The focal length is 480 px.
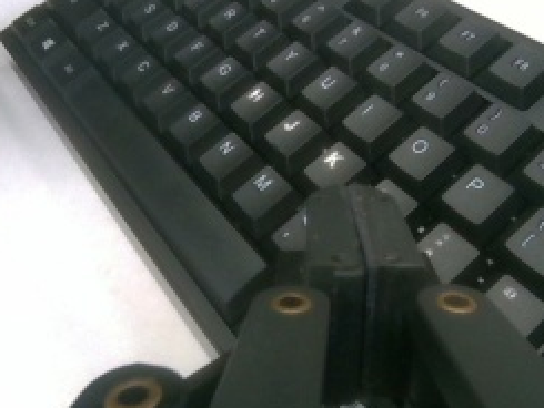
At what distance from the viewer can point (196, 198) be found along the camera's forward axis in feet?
0.471

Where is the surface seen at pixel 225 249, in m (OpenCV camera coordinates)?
(-0.012, 0.012, 0.132)

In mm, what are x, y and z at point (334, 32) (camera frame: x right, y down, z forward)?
(22, -59, 164)

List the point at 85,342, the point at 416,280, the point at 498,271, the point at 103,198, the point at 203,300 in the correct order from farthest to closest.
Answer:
the point at 103,198
the point at 85,342
the point at 203,300
the point at 498,271
the point at 416,280

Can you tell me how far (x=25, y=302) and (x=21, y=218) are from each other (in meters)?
0.036

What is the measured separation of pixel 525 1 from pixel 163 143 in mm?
146

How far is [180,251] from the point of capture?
13.7 cm

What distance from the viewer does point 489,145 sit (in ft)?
0.402

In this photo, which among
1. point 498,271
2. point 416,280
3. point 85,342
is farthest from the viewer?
point 85,342

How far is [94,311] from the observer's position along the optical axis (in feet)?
0.510

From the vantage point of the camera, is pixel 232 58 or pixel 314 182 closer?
pixel 314 182

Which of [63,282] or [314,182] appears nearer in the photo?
[314,182]

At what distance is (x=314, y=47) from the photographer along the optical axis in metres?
0.163

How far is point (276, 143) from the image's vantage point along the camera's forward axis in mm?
143

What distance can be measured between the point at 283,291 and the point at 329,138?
0.079 metres

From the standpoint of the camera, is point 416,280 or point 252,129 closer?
point 416,280

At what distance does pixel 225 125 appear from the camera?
6.06 inches

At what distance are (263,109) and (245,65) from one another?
29 millimetres

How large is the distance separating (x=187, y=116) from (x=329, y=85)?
0.156 ft

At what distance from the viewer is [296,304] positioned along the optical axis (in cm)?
7.0

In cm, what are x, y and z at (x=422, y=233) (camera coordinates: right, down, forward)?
(3.8, 0.7, 11.9)

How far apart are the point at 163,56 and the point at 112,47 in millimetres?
24

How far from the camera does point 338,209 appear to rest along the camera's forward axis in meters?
0.089
